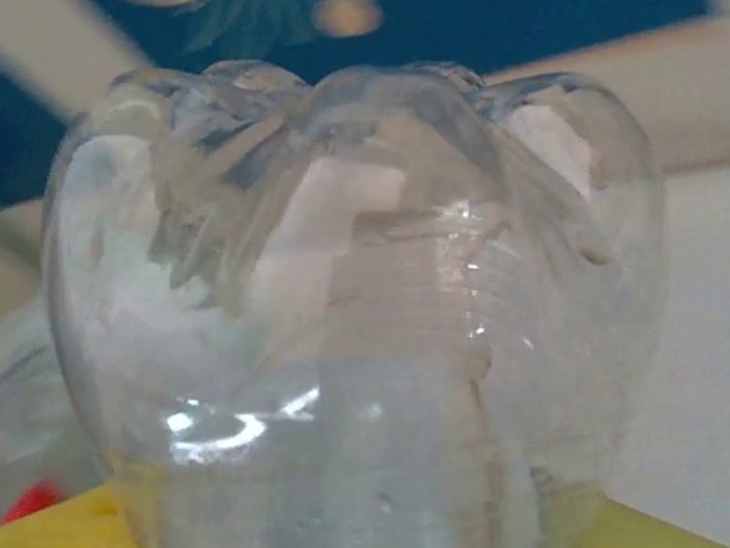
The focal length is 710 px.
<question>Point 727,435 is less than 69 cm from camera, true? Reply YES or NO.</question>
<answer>YES</answer>
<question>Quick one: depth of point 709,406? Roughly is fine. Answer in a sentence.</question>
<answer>Looking through the camera, point 709,406 is about 46 cm away.</answer>
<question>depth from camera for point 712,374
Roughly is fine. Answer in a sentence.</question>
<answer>Point 712,374 appears at a camera distance of 47 cm.</answer>
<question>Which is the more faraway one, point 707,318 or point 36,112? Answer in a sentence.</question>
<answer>As for point 707,318 and point 36,112, the farther away is point 36,112.</answer>
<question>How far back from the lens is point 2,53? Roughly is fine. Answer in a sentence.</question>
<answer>From where the picture was taken, point 2,53 is about 60 cm away.</answer>
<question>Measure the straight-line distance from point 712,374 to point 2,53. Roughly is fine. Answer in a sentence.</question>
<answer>A straight line from point 712,374 to point 2,53 would be 61 cm long.</answer>
